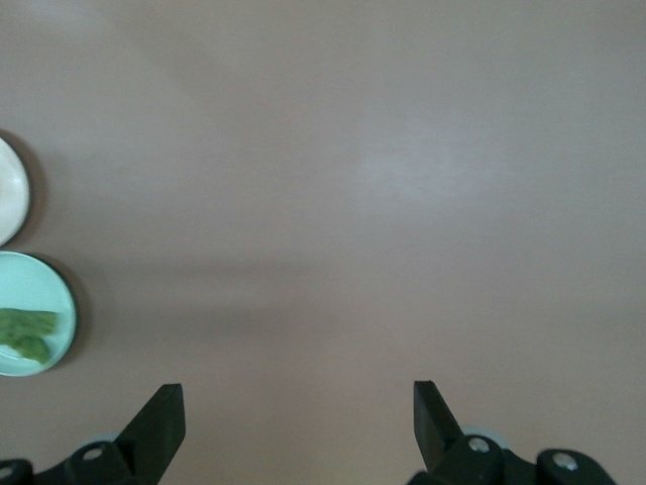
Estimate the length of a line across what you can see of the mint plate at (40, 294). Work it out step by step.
Physical span: about 18.2 cm
Edges: (38, 259), (38, 373)
Span in the image = 373 - 259 = 114 px
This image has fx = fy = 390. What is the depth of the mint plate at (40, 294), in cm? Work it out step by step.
Distance from the camera = focal length * physical span / span in the image = 390 * 18.2 / 114 = 62.3 cm
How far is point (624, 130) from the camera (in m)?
0.571
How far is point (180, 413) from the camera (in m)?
0.149
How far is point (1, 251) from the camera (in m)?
0.585
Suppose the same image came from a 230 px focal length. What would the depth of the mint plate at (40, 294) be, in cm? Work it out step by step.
Distance from the camera = focal length * physical span / span in the image = 230 * 18.2 / 114 = 36.7 cm
